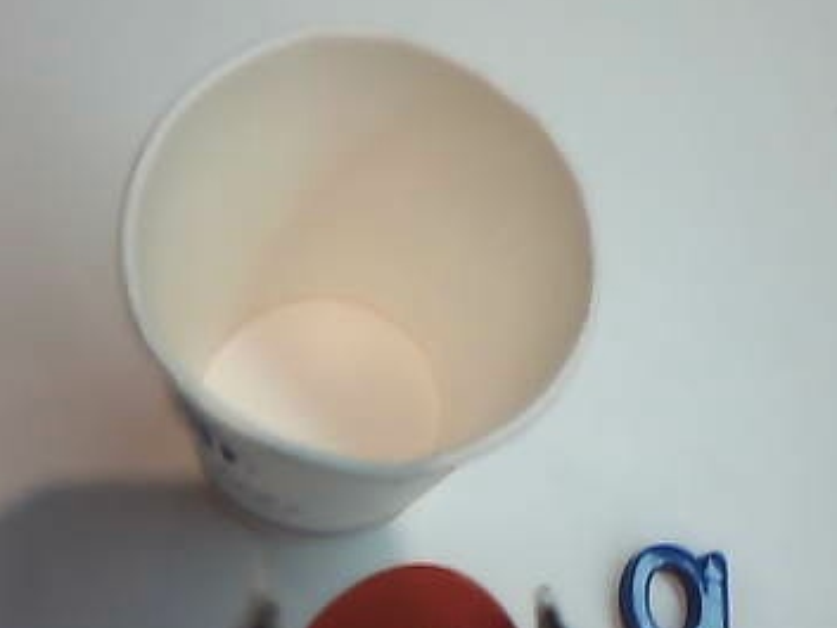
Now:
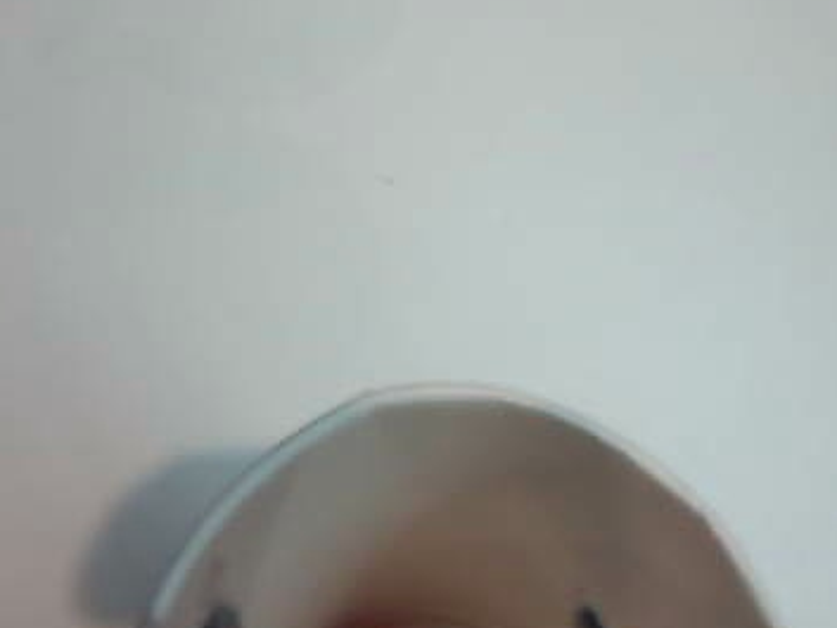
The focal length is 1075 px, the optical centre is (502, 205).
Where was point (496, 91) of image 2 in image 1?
out of view
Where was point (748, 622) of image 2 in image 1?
[557, 185]
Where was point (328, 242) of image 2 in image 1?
[244, 29]
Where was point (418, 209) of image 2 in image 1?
[321, 9]
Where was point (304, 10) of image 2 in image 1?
out of view
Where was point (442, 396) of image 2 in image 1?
[350, 35]
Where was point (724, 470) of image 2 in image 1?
hidden
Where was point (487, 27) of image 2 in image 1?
out of view
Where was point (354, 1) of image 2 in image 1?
out of view
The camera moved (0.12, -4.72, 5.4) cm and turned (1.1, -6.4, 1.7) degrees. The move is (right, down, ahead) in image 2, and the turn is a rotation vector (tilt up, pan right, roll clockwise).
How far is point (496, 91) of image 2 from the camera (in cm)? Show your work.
Same point in image 1: out of view, so can't triangulate
Estimated depth ≈ 26.0 cm
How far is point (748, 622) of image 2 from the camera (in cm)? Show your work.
Same point in image 1: (557, 185)
Lens distortion: small
Corrected for the turn = (557, 185) rotated by (-1.1, 6.4, -1.7) degrees = (678, 202)
Parallax in y = 202 − 622 = -420 px
Pixels from centre = 202 − 205 = -3 px
Depth = (focal length × move down − pixels from centre × move ahead) ÷ parallax = (1075 × (-4.72) − (-3) × 5.4) ÷ (-420) = (-5074 − (-16.2)) ÷ (-420) = -5057.8 ÷ (-420) = 12.0 cm
